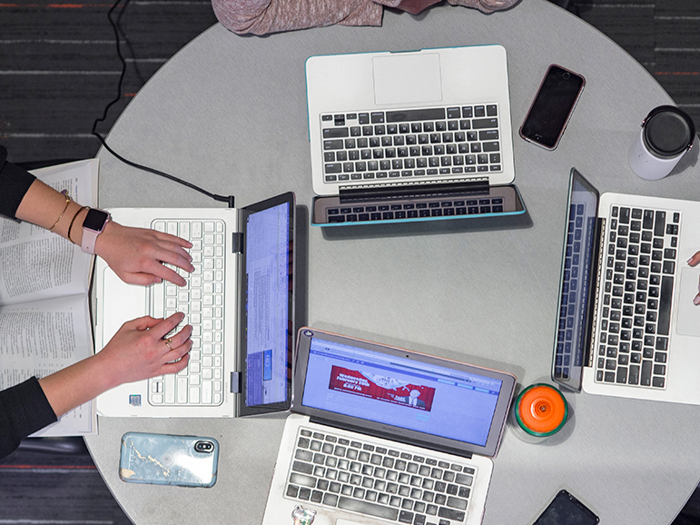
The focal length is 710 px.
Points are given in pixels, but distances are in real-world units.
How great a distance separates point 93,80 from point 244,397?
134 centimetres

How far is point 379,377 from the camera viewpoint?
1355mm

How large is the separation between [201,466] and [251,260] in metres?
0.42

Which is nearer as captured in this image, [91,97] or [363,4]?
[363,4]

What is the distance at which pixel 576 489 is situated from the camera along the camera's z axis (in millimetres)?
1377

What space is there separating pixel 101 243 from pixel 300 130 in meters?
0.47

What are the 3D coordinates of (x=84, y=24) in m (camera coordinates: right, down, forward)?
(-0.83, -0.75, 2.29)

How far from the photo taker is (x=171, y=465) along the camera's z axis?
142cm

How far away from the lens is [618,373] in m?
1.38

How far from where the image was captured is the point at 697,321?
4.56ft

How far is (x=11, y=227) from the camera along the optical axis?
62.9 inches

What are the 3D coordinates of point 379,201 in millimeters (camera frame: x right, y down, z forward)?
(58, -121, 1424)

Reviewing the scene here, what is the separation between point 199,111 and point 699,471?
1246mm

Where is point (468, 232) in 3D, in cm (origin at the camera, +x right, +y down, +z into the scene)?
(24, -6, 146)

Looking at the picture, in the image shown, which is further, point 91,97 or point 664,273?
point 91,97

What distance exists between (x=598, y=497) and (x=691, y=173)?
0.68 meters

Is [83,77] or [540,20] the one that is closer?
[540,20]

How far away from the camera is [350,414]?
1383 millimetres

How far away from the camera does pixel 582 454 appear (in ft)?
4.55

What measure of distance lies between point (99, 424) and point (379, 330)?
0.60 metres

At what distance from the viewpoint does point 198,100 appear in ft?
5.02
